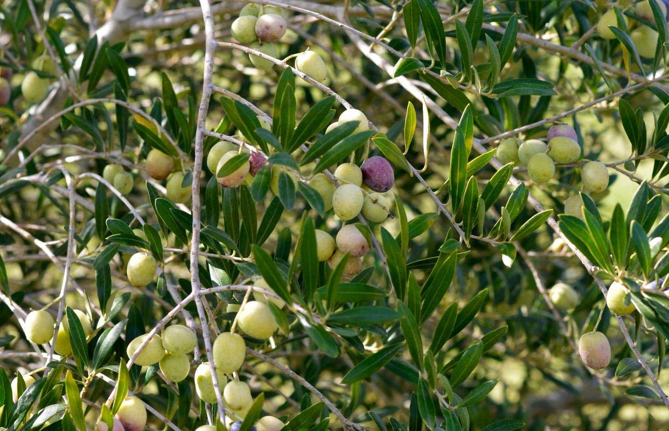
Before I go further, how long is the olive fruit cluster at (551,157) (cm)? About 7.0 centimeters.
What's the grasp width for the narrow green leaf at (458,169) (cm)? Around 0.9 centimeters across.
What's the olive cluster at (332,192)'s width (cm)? Approximately 10.3 centimeters.
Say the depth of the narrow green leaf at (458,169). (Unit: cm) About 56.3 centimeters from the camera.
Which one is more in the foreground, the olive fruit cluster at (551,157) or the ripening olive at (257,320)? The closer one is the ripening olive.
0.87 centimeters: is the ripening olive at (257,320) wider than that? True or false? true
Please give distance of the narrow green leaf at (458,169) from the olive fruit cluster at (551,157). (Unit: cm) About 9.2 centimeters apart.
